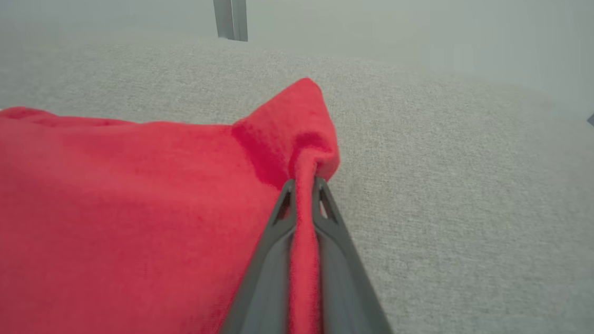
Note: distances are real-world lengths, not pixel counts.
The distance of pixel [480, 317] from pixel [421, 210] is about six centimetres.
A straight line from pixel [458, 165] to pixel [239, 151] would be sixteen centimetres long.
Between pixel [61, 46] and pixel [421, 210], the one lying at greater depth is pixel [61, 46].
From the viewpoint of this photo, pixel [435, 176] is eighteen centimetres away.
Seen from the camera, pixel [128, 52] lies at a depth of twenty-six centimetres.
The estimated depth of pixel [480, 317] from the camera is twelve centimetres.
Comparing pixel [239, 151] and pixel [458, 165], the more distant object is pixel [458, 165].
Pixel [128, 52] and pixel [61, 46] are seven centimetres apart.
